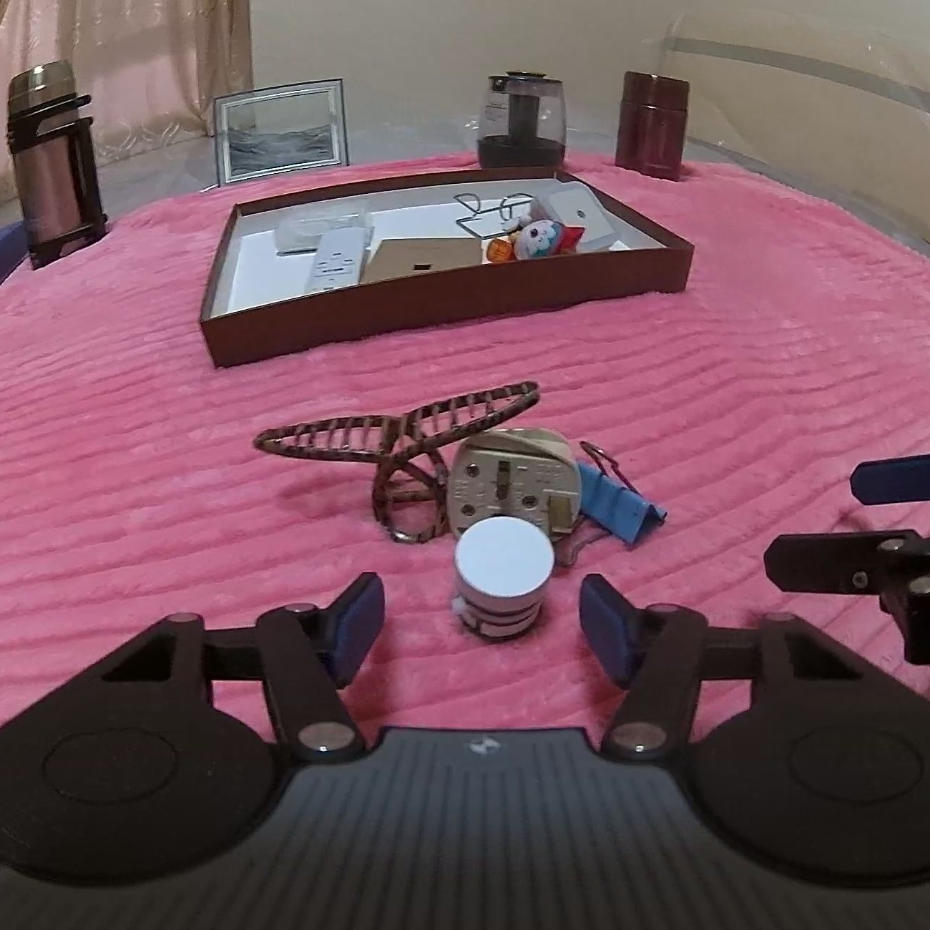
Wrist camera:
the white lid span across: 3.1 cm
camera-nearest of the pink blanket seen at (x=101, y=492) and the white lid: The white lid
